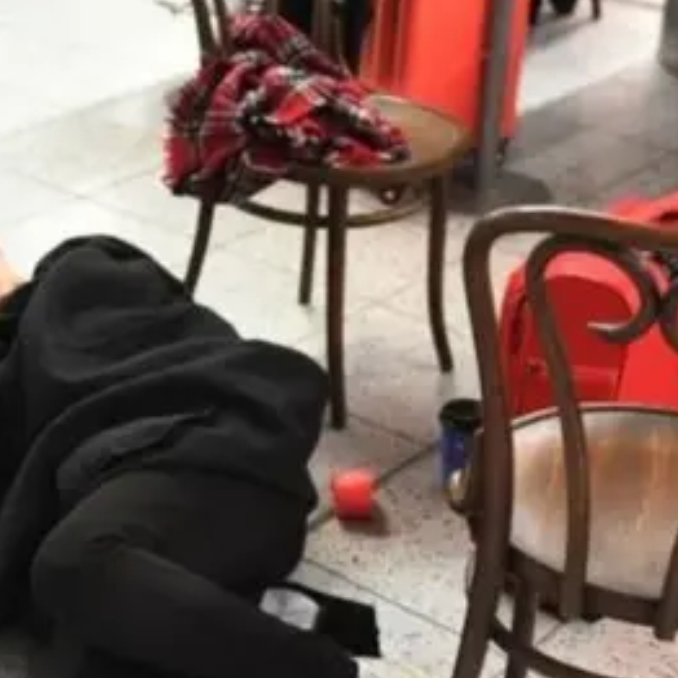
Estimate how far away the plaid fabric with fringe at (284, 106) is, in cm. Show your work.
Opposite edges: (164, 146), (407, 146)
Actual size ≈ 36.9 cm
Size in pixels = 407 - 164 = 243 px
Focal length ≈ 1700 px
Distance from the camera = focal length · actual size / size in pixels = 1700 · 36.9 / 243 = 258.1 cm
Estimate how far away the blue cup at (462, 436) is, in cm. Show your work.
Opposite edges: (451, 399), (452, 478)
Actual size ≈ 11.4 cm
Size in pixels = √((452 - 451)² + (478 - 399)²) = 79 px
Distance from the camera = focal length · actual size / size in pixels = 1700 · 11.4 / 79 = 245.3 cm
